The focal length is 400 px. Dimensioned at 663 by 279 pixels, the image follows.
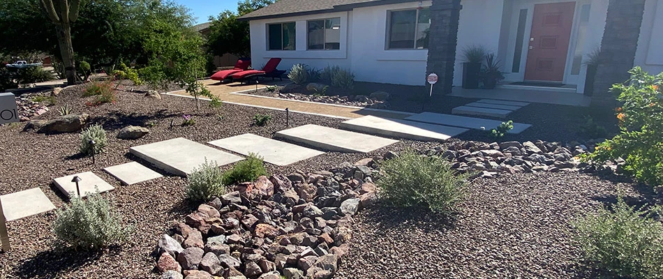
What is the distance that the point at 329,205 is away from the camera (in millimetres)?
3902

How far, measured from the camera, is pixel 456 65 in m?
12.3

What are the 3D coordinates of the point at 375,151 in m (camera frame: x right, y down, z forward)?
(0.63, 0.17, 5.73)

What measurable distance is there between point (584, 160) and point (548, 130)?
2.55 meters

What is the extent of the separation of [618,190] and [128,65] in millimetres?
20854

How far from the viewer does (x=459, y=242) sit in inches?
117

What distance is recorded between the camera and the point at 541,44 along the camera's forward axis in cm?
1185

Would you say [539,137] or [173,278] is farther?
[539,137]

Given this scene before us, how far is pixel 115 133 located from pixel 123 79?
30.7 feet

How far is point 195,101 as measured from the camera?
31.8ft

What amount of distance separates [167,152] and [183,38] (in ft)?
13.3

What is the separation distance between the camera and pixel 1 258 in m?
3.01

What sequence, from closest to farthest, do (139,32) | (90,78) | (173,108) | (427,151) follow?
(427,151) < (173,108) < (90,78) < (139,32)

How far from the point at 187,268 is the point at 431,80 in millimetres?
7173

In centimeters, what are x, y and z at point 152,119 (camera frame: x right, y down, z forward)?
(-356, -40, 791)

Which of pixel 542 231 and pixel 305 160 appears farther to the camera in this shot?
pixel 305 160

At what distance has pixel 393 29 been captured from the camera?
1339 centimetres

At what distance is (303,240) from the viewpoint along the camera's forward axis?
315 cm

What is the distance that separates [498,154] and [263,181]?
3.09 m

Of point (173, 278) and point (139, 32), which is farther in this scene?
point (139, 32)

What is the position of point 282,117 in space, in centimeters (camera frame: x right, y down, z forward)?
(-99, -45, 810)

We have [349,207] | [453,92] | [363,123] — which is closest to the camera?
[349,207]

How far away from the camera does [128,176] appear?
4.86 meters
